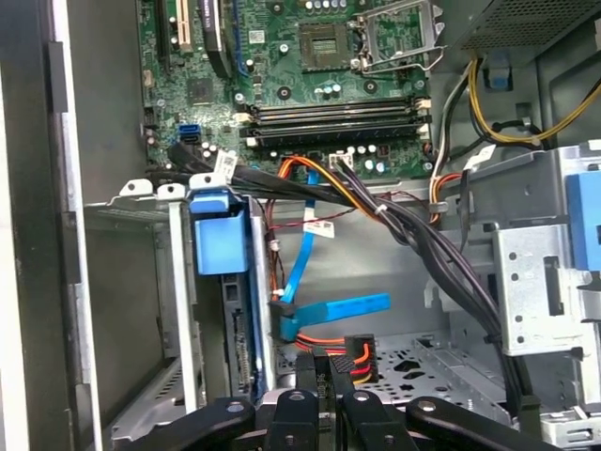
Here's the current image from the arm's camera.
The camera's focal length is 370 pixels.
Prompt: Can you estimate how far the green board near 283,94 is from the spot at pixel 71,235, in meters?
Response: 0.213

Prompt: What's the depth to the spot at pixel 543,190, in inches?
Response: 7.6

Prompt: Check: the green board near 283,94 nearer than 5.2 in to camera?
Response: No

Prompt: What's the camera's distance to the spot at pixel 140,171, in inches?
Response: 11.4

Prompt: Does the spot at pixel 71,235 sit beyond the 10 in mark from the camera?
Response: No

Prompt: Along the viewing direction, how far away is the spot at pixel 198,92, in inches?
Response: 12.4

